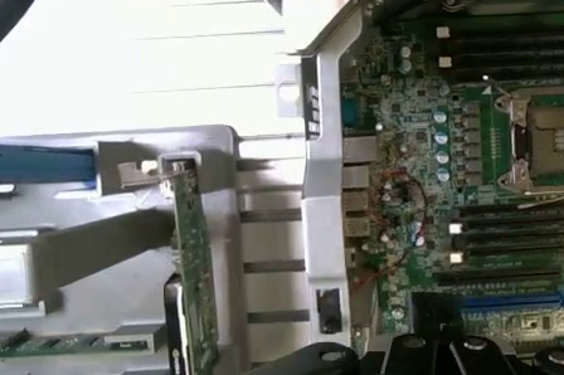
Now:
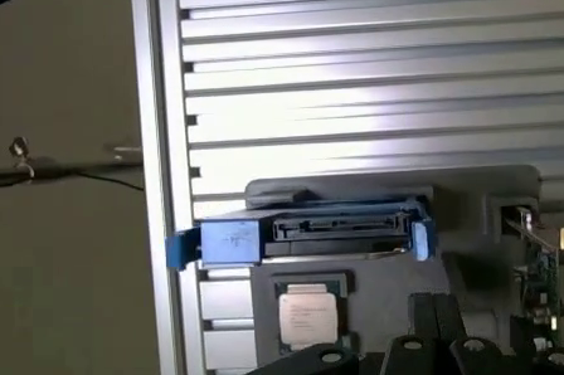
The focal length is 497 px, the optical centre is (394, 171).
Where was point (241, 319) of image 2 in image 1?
out of view
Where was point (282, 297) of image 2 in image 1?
out of view
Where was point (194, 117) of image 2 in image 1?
out of view
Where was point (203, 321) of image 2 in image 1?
out of view
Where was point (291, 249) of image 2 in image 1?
out of view
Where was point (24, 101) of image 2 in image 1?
out of view
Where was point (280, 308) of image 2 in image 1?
out of view
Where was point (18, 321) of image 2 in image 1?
out of view
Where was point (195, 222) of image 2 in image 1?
out of view
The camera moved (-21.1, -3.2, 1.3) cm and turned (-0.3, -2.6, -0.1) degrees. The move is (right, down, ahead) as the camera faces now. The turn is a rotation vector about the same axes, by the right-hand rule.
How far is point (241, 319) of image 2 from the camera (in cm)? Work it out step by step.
In image 1: out of view, so can't triangulate
Depth by eye ~ 38.4 cm
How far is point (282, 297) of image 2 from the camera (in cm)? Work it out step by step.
In image 1: out of view, so can't triangulate
Depth by eye ~ 35.7 cm
